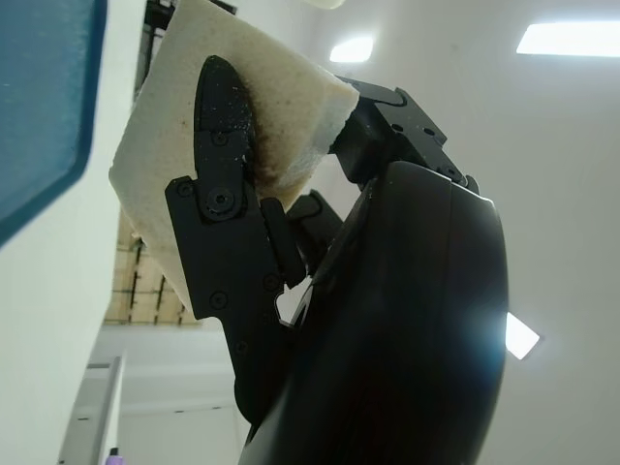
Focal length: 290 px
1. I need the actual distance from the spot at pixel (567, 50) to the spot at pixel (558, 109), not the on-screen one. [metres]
0.32
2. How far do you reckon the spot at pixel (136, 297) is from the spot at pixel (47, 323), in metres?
3.37
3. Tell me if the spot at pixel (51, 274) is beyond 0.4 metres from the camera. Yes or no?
No.
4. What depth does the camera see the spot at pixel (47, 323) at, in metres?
0.30
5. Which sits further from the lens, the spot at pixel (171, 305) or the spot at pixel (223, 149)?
spot at pixel (171, 305)
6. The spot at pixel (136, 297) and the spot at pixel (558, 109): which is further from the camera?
spot at pixel (136, 297)
